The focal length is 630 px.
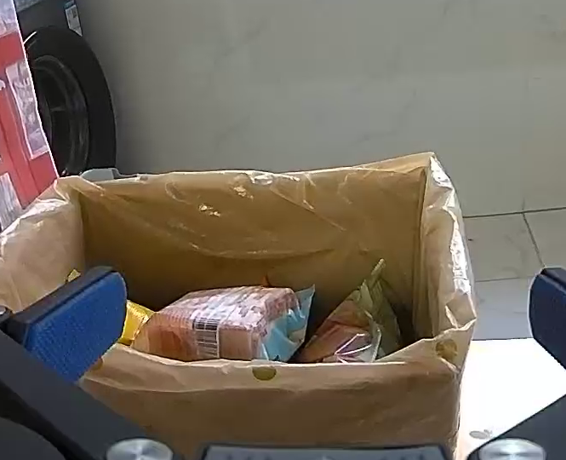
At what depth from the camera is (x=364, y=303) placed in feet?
1.497

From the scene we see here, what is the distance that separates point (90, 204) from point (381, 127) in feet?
3.787

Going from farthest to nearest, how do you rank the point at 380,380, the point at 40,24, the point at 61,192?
the point at 40,24 → the point at 61,192 → the point at 380,380

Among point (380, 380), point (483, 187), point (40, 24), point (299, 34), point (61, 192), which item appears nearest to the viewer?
point (380, 380)

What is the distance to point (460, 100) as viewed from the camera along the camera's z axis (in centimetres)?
149.5

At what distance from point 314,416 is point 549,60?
1.360m

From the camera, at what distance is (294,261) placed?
49.1 cm

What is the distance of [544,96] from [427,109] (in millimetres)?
299

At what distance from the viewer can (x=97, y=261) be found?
52.2 centimetres

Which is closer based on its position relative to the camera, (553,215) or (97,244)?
(97,244)

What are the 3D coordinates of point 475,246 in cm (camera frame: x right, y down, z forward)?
(48.7, 5.1, 157.2)

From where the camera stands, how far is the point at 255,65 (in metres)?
1.514

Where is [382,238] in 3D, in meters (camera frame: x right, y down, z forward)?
(0.074, 0.007, 0.472)

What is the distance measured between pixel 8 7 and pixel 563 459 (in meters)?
0.935

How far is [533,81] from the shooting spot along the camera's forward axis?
4.724 feet

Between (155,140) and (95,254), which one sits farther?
(155,140)

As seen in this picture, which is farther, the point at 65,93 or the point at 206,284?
the point at 65,93

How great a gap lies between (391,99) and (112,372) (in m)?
1.314

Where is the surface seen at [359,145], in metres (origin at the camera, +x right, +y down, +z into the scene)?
(0.194, -0.213, 1.592)

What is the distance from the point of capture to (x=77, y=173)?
4.821ft

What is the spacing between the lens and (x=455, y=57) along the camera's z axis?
1.438 metres

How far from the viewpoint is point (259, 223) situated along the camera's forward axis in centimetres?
48.5

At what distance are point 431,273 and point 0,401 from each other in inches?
12.08
